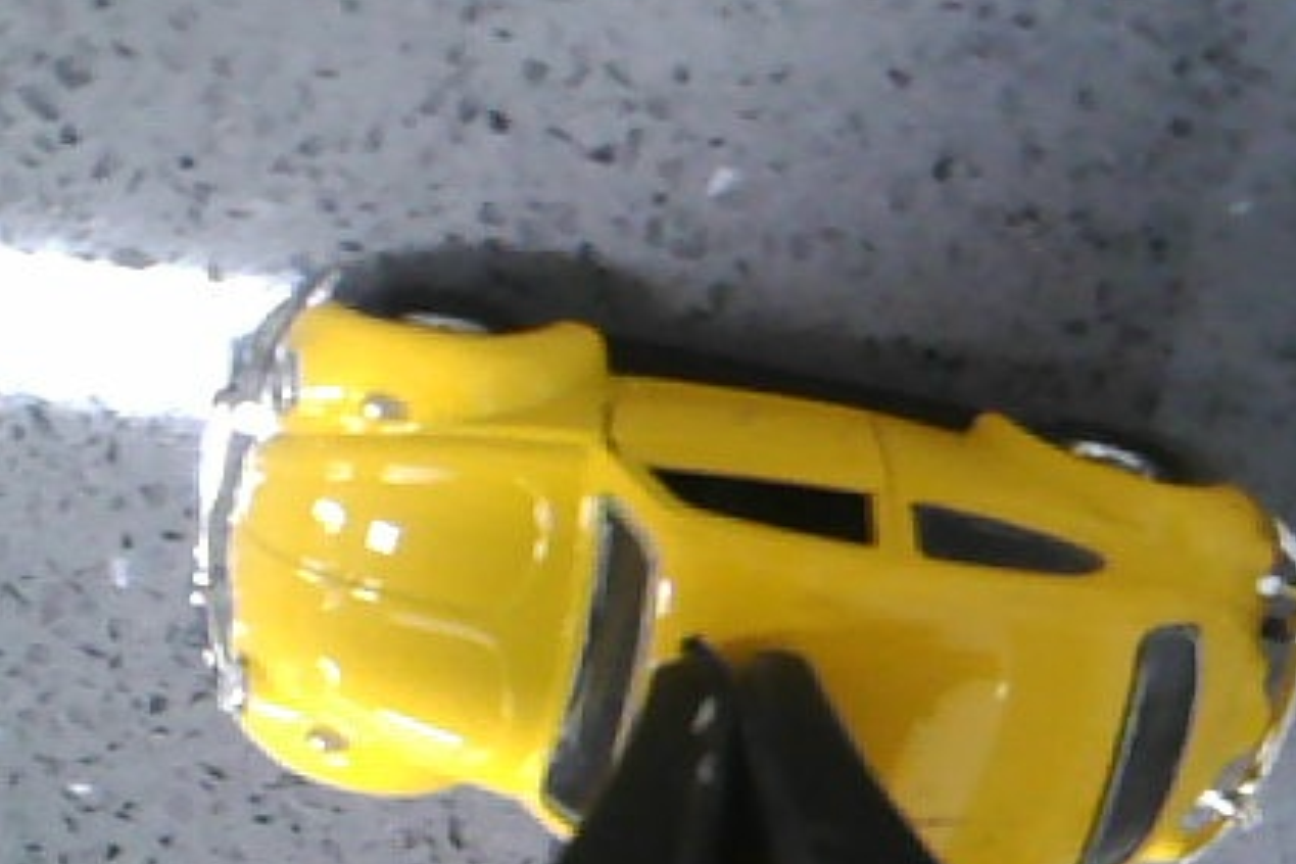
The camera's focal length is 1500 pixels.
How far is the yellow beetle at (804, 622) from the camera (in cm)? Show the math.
Physical size ≈ 10.5 cm
Edges: (203, 504), (1292, 719)
Apparent size = √((1292 - 203)² + (719 - 504)²) = 1110 px
Distance from the camera = focal length · physical size / apparent size = 1500 · 10.5 / 1110 = 14.2 cm
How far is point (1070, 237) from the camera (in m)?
0.16
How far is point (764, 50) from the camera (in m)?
0.15
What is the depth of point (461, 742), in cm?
13.0
